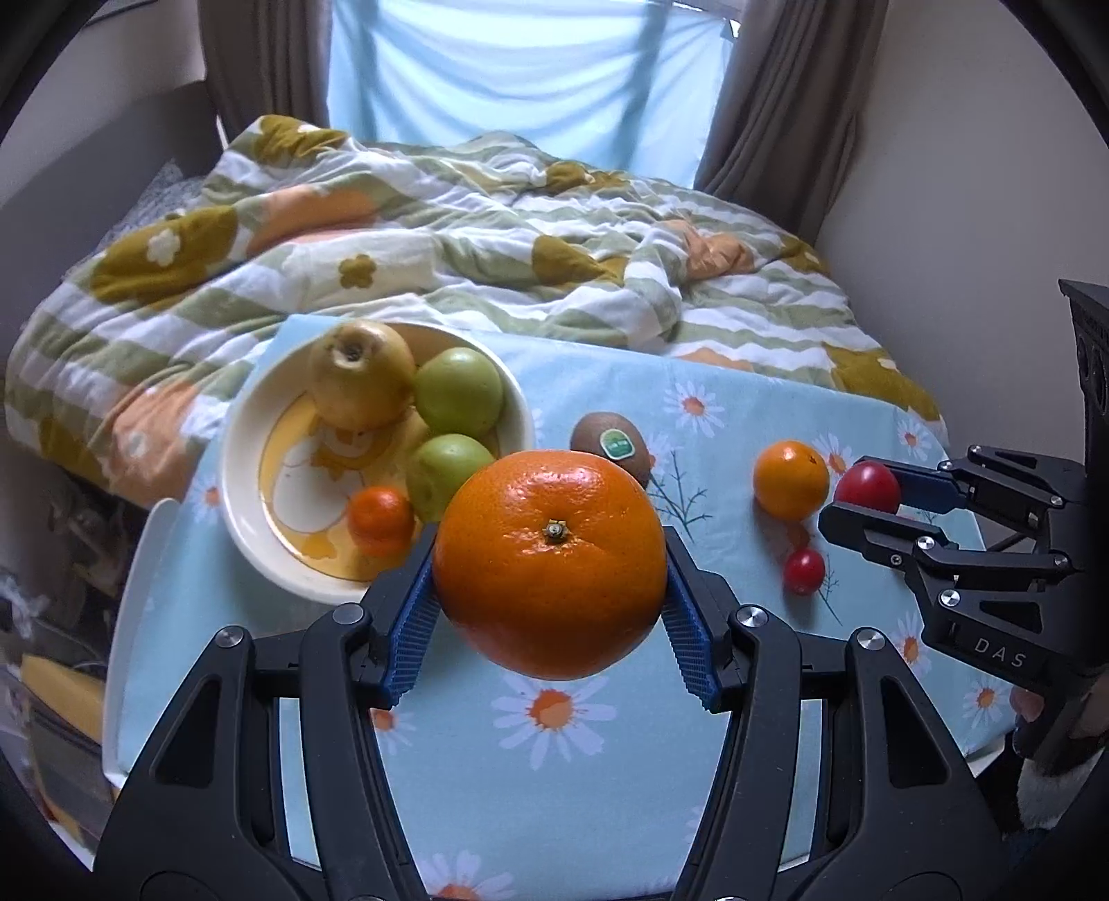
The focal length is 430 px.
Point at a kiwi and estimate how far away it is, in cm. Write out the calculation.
Position in the image: (610, 436)
Edges: (577, 422), (649, 459)
Apparent size = √((649 - 577)² + (459 - 422)²) = 81 px
True size ≈ 5.0 cm
Depth = focal length · true size / apparent size = 430 · 5.0 / 81 = 26.5 cm
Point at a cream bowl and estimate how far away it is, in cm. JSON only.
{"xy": [267, 398], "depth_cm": 24.5}
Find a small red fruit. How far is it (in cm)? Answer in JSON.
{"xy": [868, 486], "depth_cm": 13.7}
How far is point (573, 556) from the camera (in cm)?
8.2
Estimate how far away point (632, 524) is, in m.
0.091
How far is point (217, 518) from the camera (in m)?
0.212
